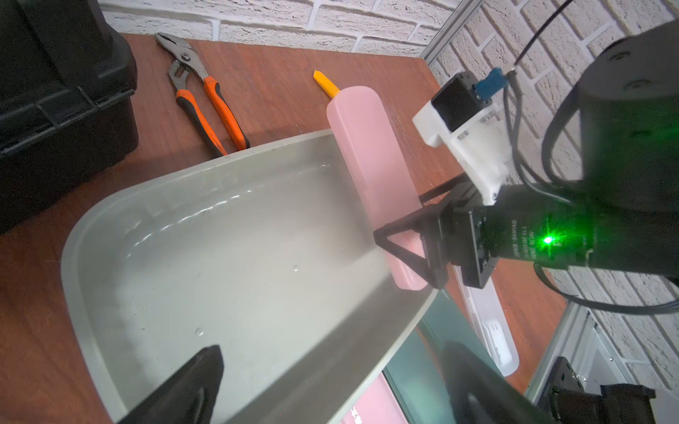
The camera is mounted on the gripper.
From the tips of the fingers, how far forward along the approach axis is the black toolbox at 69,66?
It's 11.6 centimetres.
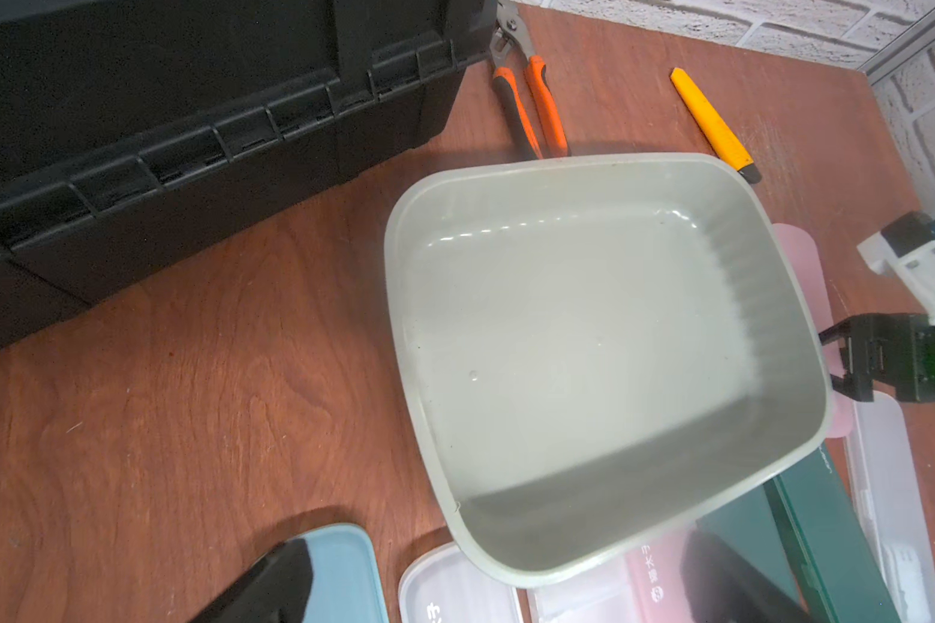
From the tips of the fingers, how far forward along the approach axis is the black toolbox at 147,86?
It's 12.3 centimetres.
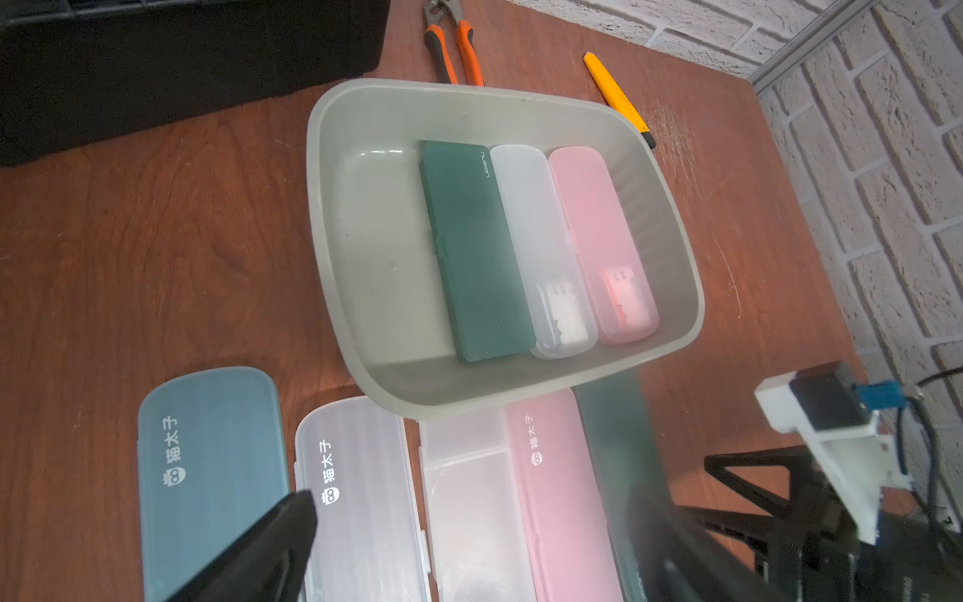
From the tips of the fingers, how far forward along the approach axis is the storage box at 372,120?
It's 27.0 centimetres.
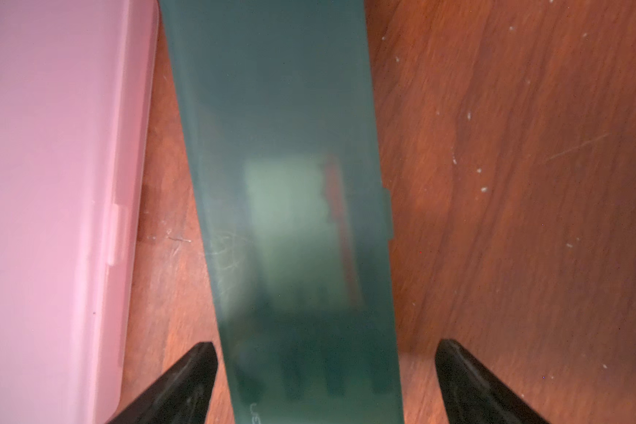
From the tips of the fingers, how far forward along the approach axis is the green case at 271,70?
It's 4.2 centimetres.
